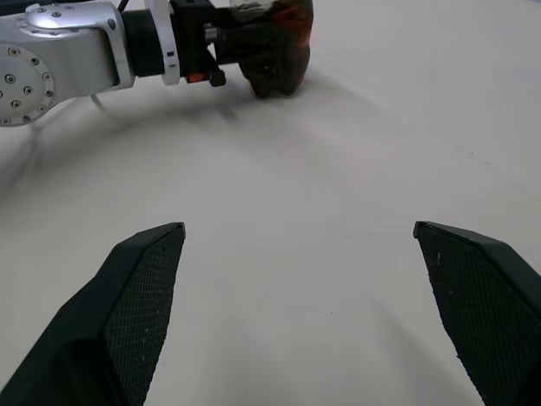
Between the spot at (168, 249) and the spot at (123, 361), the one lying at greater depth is the spot at (168, 249).
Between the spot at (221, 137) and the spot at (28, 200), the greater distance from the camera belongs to the spot at (221, 137).
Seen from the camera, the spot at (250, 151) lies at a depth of 28.7 centimetres.
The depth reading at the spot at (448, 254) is 8.7 centimetres.
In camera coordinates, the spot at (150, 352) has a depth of 7.5 centimetres.
